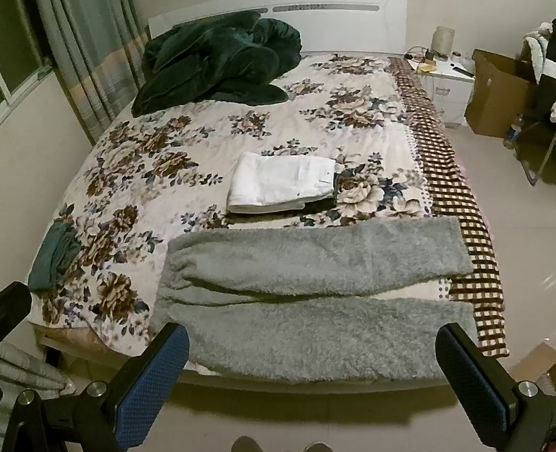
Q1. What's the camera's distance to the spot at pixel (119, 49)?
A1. 165.8 centimeters.

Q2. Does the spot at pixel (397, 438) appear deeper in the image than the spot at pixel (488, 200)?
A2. No.

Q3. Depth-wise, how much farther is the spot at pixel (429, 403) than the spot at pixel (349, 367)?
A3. 24.4 centimeters.

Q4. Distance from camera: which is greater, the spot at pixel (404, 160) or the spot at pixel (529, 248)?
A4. The spot at pixel (529, 248).

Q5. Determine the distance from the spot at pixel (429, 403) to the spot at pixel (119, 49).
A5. 284.4 centimeters.

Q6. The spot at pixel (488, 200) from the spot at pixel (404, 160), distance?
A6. 92.4 centimeters.

